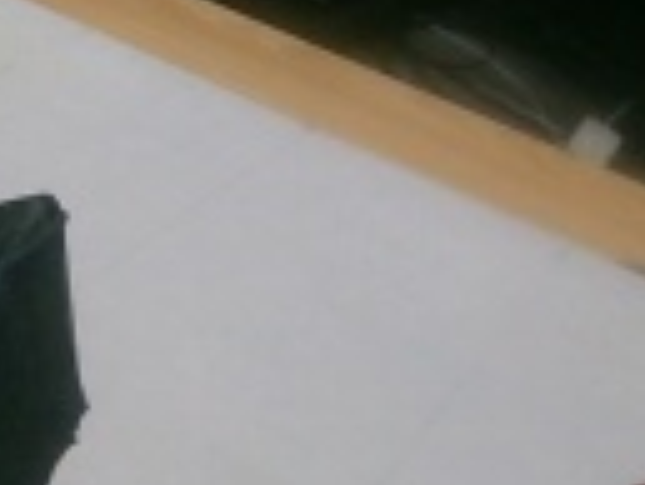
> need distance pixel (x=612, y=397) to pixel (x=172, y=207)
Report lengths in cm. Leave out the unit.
16.9
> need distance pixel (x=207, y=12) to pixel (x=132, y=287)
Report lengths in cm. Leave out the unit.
25.1
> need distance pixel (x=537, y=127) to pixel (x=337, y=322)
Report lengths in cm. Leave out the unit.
158.7
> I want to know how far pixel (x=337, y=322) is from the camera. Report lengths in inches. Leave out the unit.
14.2
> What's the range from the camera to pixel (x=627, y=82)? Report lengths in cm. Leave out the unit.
186.7
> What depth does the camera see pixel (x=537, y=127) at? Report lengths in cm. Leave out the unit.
188.7
